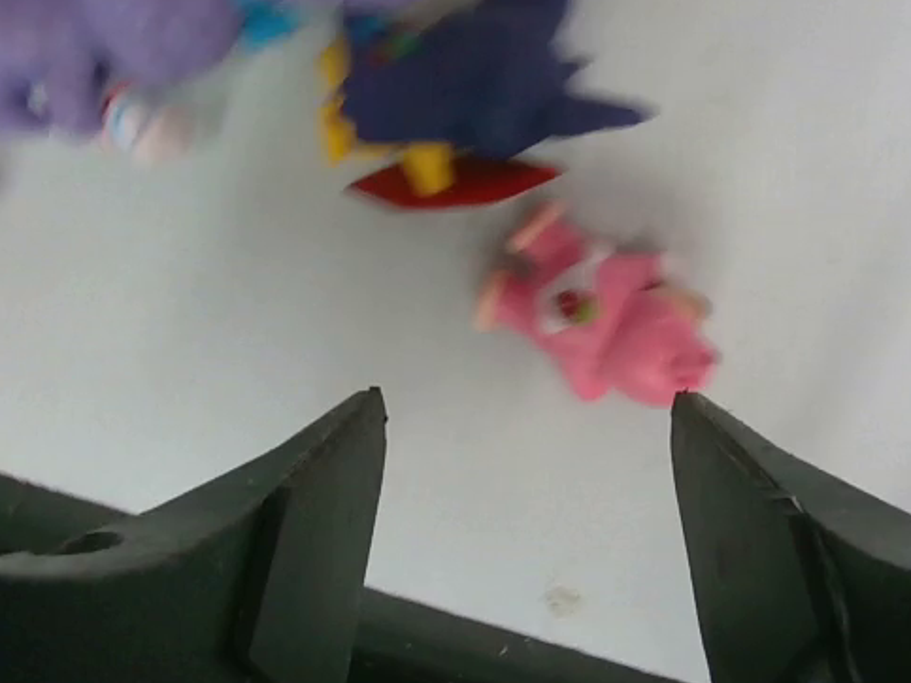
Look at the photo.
Give me the fingertip distance to the dark blue toy.
7.2 centimetres
How far is the pink bear laterally from where the fingertips are?
2.1 centimetres right
How far forward must the end effector still travel before its fingertips draw level with the purple rabbit?
5.6 centimetres
sideways offset the purple rabbit vs gripper
8.2 centimetres left
